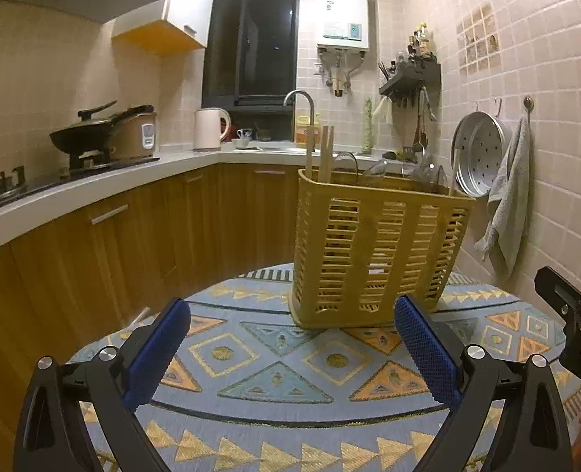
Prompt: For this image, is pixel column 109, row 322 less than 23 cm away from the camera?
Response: No

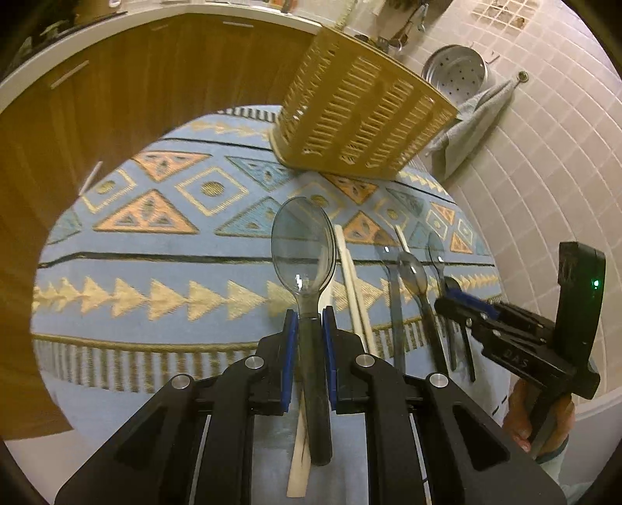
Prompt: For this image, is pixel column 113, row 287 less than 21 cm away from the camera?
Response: Yes

